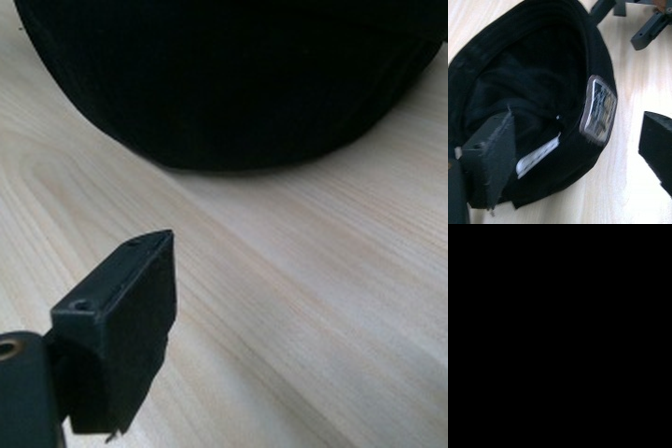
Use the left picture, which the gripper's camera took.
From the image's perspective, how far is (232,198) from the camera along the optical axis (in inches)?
6.75

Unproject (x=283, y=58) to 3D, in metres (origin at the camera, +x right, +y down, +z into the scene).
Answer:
(0.020, -0.056, 0.136)

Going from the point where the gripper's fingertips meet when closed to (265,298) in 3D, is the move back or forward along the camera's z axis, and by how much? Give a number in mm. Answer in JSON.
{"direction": "forward", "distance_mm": 28}

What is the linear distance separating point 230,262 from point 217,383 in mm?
44

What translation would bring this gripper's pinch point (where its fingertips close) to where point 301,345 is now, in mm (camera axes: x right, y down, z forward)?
(0, 31, 13)

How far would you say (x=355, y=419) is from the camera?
10.6 centimetres

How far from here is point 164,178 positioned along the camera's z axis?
0.192 metres

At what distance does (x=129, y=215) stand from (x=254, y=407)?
0.328ft

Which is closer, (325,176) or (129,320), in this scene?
(129,320)

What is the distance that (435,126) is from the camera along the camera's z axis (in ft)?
0.537

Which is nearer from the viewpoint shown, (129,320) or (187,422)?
(129,320)

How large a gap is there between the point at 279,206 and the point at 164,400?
0.081 meters

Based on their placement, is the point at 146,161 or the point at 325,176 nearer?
the point at 325,176

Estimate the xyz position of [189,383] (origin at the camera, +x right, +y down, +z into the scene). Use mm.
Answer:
(-10, 49, 128)

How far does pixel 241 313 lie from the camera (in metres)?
0.137

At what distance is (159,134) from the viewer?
166mm

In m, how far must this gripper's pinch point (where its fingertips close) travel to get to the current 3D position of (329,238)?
0.038

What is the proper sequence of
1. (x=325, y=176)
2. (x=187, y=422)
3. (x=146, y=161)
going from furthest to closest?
1. (x=146, y=161)
2. (x=325, y=176)
3. (x=187, y=422)

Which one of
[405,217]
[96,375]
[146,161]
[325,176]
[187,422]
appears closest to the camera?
[96,375]

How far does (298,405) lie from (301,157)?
0.324 feet

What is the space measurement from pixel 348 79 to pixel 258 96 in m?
0.034

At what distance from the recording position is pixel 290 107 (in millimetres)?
151

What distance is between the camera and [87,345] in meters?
0.065

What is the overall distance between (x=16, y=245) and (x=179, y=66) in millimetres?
112

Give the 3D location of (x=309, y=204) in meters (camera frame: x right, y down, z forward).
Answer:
(0.034, -0.008, 0.158)

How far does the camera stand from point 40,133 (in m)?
0.247

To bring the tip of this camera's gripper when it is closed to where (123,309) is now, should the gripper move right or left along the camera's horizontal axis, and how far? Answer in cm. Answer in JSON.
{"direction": "left", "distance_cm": 4.0}
